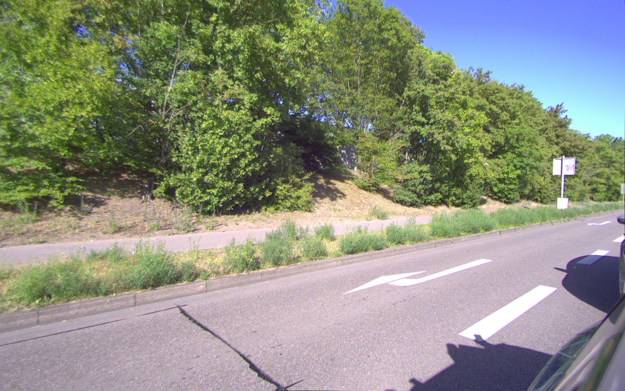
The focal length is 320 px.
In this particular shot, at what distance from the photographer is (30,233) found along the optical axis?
720 cm

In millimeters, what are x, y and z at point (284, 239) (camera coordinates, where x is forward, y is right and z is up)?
(7361, -538, -1048)

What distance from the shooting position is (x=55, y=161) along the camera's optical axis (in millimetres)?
9293

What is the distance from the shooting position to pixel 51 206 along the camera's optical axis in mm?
8567

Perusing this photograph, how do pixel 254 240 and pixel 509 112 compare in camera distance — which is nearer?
pixel 254 240

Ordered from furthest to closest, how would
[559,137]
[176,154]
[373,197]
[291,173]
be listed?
[559,137] > [373,197] > [291,173] > [176,154]

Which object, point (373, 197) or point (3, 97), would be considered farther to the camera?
point (373, 197)

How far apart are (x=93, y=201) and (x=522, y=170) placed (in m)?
29.6

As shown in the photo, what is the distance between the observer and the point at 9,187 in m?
8.08

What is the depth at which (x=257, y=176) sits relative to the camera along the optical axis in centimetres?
1327

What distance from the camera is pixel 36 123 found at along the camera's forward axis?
8.24 metres

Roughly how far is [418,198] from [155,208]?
13886 millimetres

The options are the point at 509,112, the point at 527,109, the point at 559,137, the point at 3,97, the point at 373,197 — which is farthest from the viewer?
the point at 559,137

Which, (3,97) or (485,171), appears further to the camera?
(485,171)

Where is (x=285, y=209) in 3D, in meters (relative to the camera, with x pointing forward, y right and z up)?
(12.67, -0.90, -0.68)

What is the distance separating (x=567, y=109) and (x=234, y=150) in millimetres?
43355

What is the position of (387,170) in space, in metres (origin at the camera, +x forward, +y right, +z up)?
(21.44, 5.27, 1.33)

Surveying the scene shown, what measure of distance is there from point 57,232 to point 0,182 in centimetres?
248

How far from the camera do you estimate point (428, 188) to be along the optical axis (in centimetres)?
1885

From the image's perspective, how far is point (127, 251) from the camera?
20.3 ft

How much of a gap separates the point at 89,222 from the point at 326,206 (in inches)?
350

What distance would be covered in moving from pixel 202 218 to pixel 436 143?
499 inches

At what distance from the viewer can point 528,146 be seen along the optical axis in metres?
26.0
